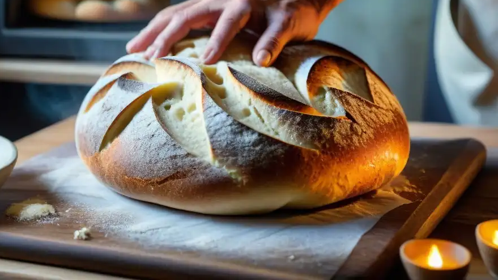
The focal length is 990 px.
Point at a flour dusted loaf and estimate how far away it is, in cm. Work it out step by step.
Pixel: (242, 130)
Opposite edges: (76, 128), (407, 130)
Apparent span = √((407 - 76)² + (130 - 128)²) = 331 px
Actual span ≈ 31.0 cm
Depth = focal length × actual span / apparent span = 990 × 31.0 / 331 = 92.7 cm
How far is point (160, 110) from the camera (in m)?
0.945
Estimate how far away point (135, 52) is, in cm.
107.0
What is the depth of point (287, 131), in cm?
90.7
